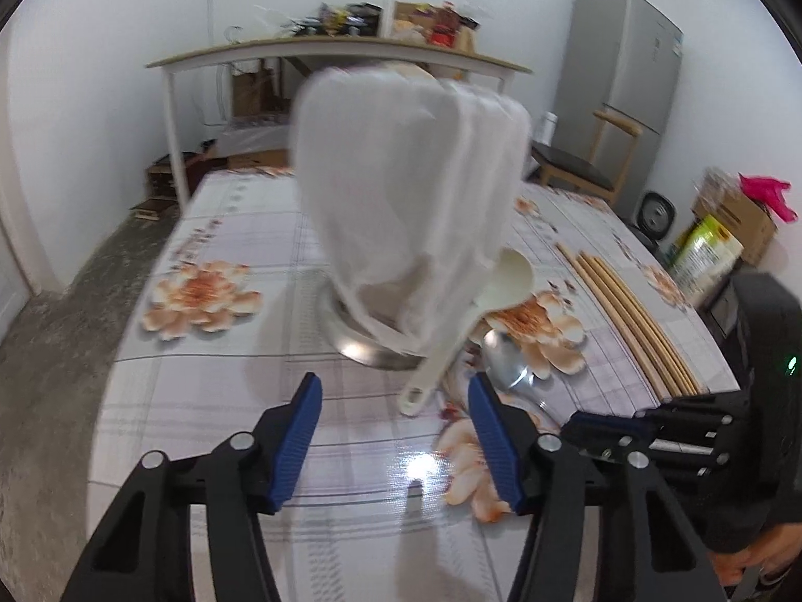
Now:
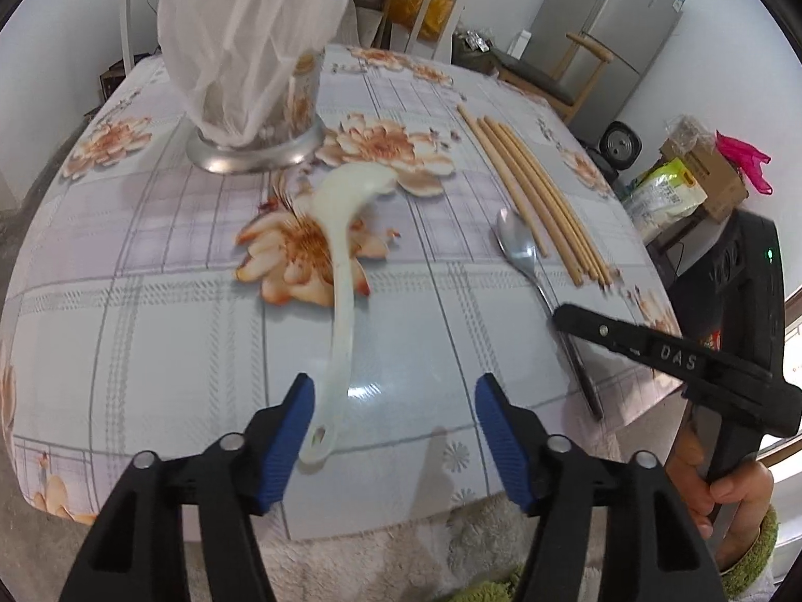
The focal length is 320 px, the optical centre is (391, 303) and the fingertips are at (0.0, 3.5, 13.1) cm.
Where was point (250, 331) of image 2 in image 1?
[475, 554]
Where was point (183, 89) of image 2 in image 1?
[338, 275]
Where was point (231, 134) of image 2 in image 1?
[407, 336]
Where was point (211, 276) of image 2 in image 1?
[417, 504]
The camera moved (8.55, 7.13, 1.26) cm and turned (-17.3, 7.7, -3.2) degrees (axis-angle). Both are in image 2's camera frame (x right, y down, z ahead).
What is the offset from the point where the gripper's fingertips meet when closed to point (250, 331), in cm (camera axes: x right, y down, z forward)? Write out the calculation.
Same point in image 1: (475, 554)
Lens distortion: too large to triangulate
Depth by eye ~ 14.4 cm
Right of the camera ~ -6.8 cm
Down from the camera ~ 1.4 cm
Offset = (right, down, depth) - fingertips = (-6.8, 1.4, 14.4) - (0.0, 3.5, 13.1) = (-6.8, -2.1, 1.3) cm
If I closed now, would that point be between the fingertips? no
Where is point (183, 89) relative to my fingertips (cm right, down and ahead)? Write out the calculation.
Same point in image 1: (338, 275)
Lens distortion: too large to triangulate
Depth by eye ~ 13.0 cm
Right of the camera ~ -12.7 cm
Down from the camera ~ -13.0 cm
Offset = (right, down, depth) - fingertips = (-12.7, -13.0, 13.0) - (0.0, 3.5, 13.1) = (-12.7, -16.5, -0.1) cm
If I closed now, would that point be between the fingertips? no
